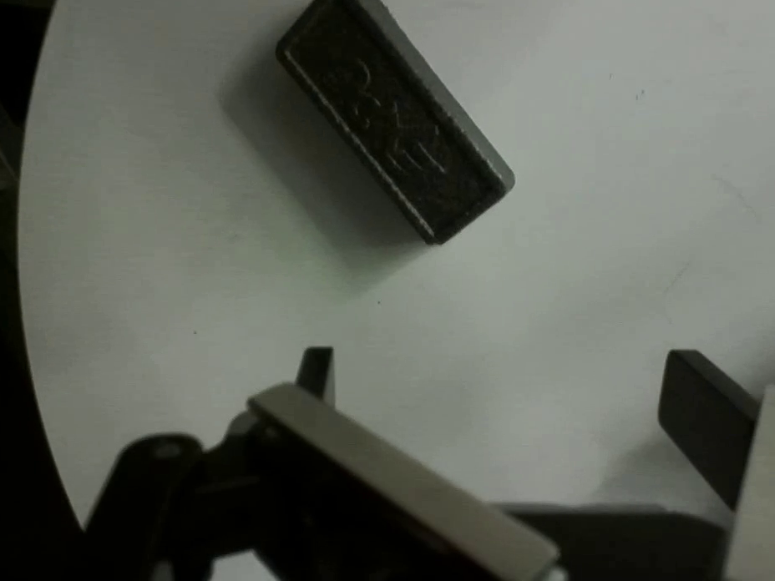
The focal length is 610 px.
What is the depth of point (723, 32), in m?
0.263
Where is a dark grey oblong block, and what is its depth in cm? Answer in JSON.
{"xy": [350, 56], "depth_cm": 28.4}
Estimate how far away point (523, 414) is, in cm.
35.2
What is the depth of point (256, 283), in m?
0.378
